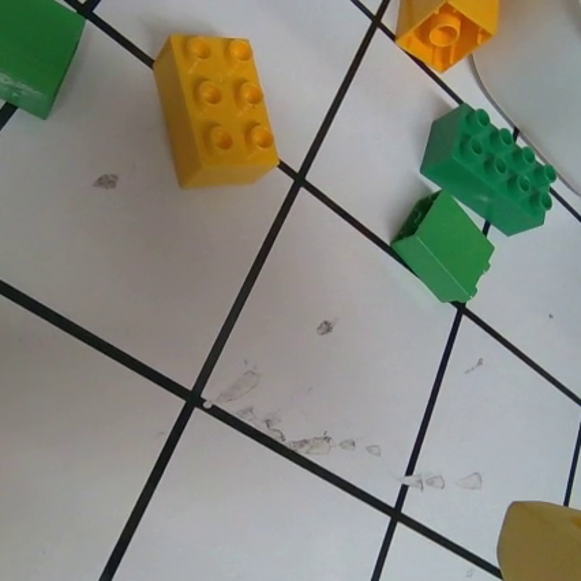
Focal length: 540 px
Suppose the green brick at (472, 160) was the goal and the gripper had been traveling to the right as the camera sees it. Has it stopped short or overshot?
stopped short
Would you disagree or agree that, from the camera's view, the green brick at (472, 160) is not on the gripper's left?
agree
